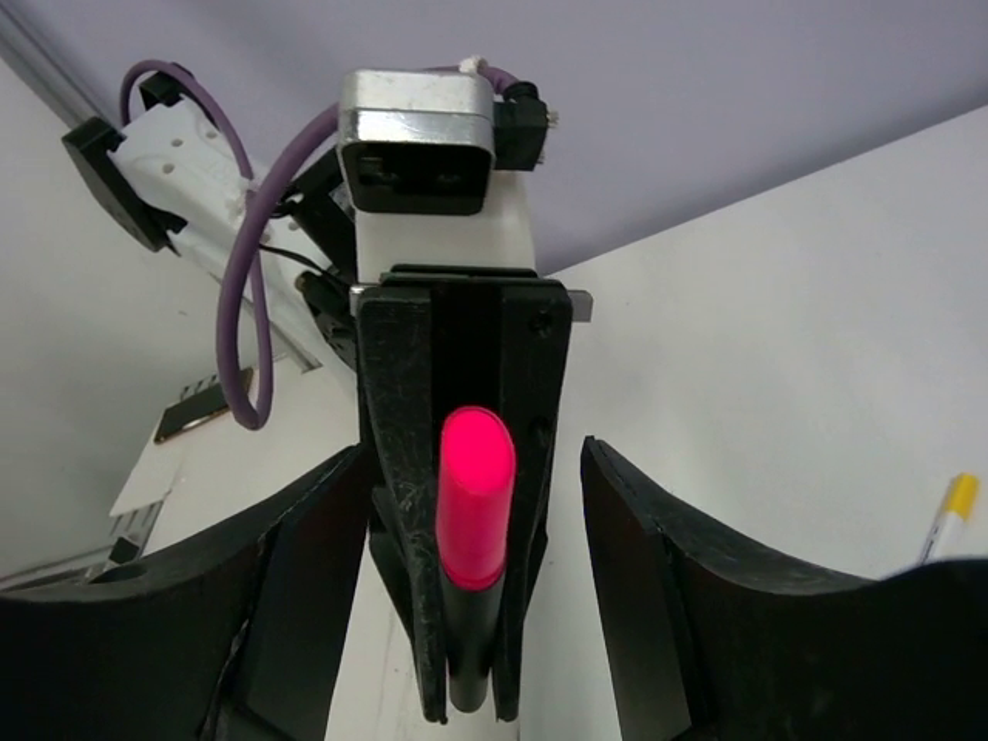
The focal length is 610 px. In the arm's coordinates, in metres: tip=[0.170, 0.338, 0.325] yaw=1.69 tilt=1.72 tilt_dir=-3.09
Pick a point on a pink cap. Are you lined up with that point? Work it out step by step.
Pink cap: at (474, 446)
Spot straight below the gripper: below the picture
Gap right in the picture ≈ 0.008 m
Gap up in the picture ≈ -0.015 m (measured in the arm's xy plane; from this camera angle, the point appears above the landing spot)
Picture right, in the arm's axes = (cos(yaw), sin(yaw)) = (cos(1.69), sin(1.69)) = (-0.119, 0.993)
Picture up, in the arm's axes = (-sin(yaw), cos(yaw)) = (-0.993, -0.119)
Move = gap right * picture right + gap up * picture up = 0.008 * (-0.119, 0.993) + (-0.015) * (-0.993, -0.119) = (0.014, 0.010) m
New position = tip + move = (0.170, 0.338) + (0.014, 0.010) = (0.184, 0.348) m
Length of the move = sqrt(0.014^2 + 0.010^2) = 0.017 m
Lined up (within 0.02 m)? 0.017 < 0.02, so yes
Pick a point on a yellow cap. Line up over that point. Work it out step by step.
Yellow cap: at (962, 494)
Spot straight below the gripper: below the picture
Gap right in the picture ≈ 0.189 m
Gap up in the picture ≈ 0.129 m
Picture right, in the arm's axes = (cos(yaw), sin(yaw)) = (cos(1.69), sin(1.69)) = (-0.119, 0.993)
Picture up, in the arm's axes = (-sin(yaw), cos(yaw)) = (-0.993, -0.119)
Move = gap right * picture right + gap up * picture up = 0.189 * (-0.119, 0.993) + 0.129 * (-0.993, -0.119) = (-0.151, 0.172) m
New position = tip + move = (0.170, 0.338) + (-0.151, 0.172) = (0.019, 0.510) m
Length of the move = sqrt((-0.151)^2 + 0.172^2) = 0.229 m
Lined up already (within 0.02 m)? 0.229 >= 0.02, so no
